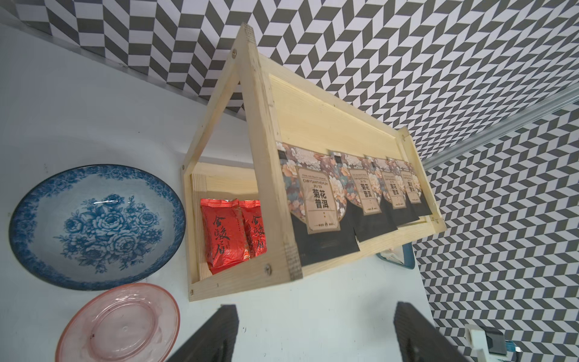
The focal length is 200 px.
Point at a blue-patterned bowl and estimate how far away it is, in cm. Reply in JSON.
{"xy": [93, 225], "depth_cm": 22.5}
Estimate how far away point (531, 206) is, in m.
0.584
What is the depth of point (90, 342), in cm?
20.0
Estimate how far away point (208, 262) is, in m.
0.280
